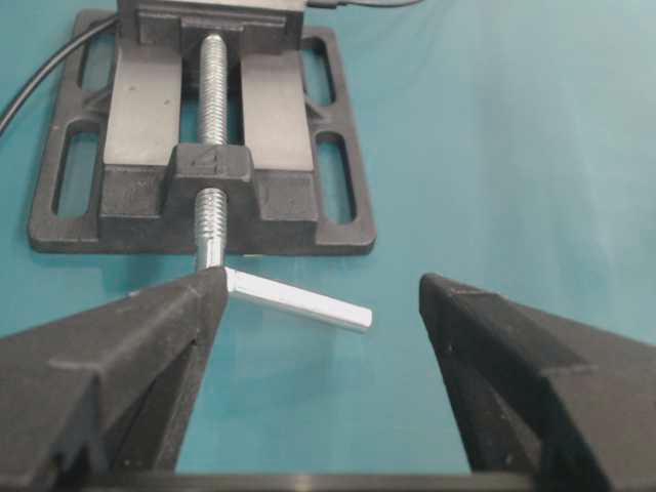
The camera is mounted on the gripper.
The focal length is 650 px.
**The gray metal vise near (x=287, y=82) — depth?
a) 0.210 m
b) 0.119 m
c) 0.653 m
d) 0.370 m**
d

